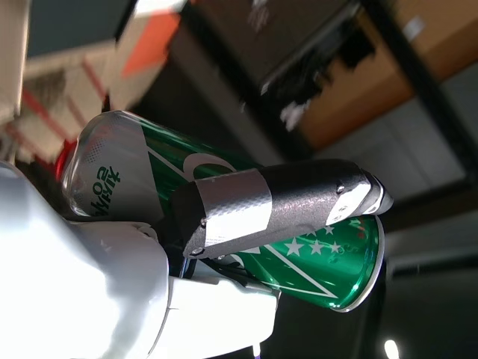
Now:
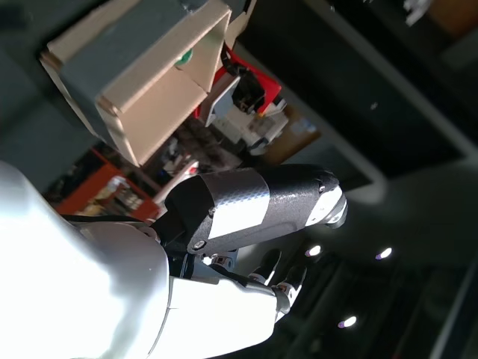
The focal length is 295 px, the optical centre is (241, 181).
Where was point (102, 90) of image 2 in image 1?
out of view
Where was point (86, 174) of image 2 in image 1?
out of view
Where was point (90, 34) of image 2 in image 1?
out of view
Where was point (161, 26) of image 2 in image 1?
out of view
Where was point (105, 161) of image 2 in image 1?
out of view
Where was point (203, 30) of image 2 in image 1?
out of view
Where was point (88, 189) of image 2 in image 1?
out of view
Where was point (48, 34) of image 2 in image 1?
out of view
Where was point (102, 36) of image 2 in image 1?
out of view
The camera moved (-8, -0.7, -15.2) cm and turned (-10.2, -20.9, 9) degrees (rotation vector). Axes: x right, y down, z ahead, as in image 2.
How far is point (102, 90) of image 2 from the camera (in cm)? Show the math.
Same point in image 1: out of view, so can't triangulate
Estimated depth ≈ 27.6 cm
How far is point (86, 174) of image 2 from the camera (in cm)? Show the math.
Same point in image 1: out of view, so can't triangulate
Estimated depth ≈ 148.2 cm
